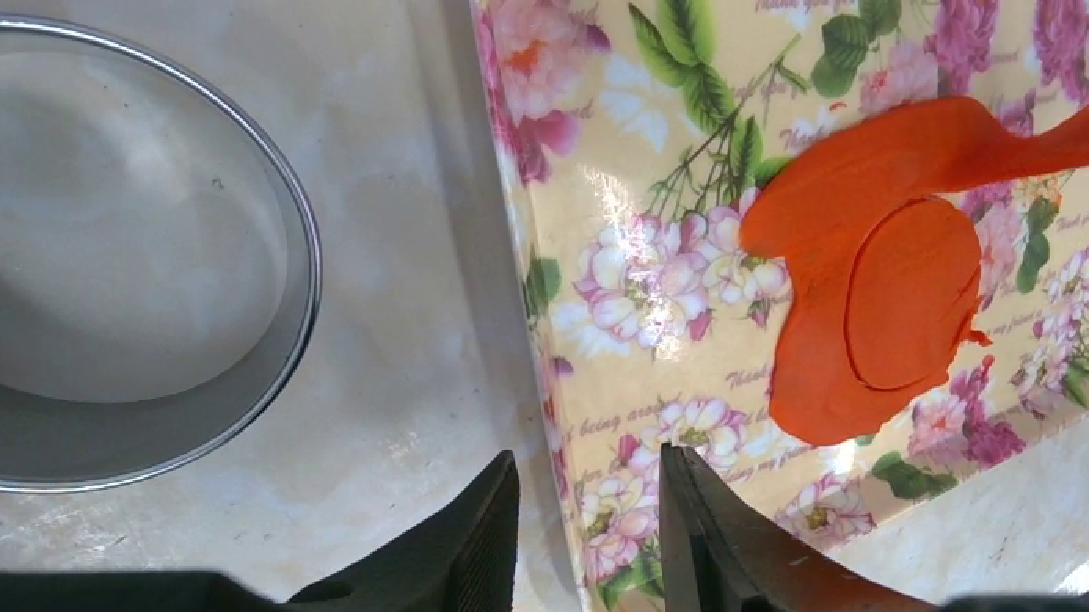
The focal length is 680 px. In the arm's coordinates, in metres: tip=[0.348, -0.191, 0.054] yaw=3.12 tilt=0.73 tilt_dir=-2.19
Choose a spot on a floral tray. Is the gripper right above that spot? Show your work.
Floral tray: at (662, 98)
Where the gripper would land: (557, 431)
Error right in the image ~ 0.032 m
Error up in the image ~ 0.080 m
Image right, in the arm's axes = (cos(yaw), sin(yaw)) = (cos(3.12), sin(3.12)) = (-1.000, 0.022)
Image up, in the arm's axes = (-sin(yaw), cos(yaw)) = (-0.022, -1.000)
Move = error right * image right + error up * image up = 0.032 * (-1.000, 0.022) + 0.080 * (-0.022, -1.000) = (-0.034, -0.079) m
Target = tip + move = (0.348, -0.191) + (-0.034, -0.079) = (0.314, -0.270) m
Length of the move = sqrt((-0.034)**2 + (-0.079)**2) = 0.086 m
Lined up (within 0.02 m)? 0.086 >= 0.02, so no
